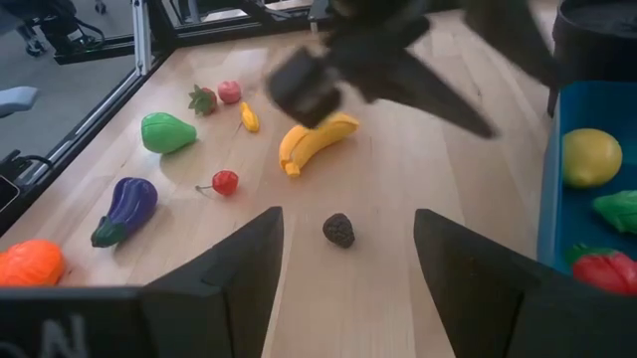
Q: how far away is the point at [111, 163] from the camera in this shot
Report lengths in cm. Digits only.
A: 40.9
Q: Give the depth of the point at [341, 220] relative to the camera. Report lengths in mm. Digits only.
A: 261
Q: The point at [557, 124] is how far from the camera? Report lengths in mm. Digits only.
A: 223
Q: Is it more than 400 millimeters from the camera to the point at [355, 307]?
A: Nope.
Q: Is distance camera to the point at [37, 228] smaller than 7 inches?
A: Nope.
